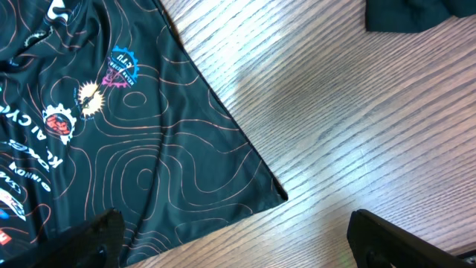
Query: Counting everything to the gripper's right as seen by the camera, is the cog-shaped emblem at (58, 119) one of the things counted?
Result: No
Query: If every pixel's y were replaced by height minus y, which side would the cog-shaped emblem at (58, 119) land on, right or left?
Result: Left
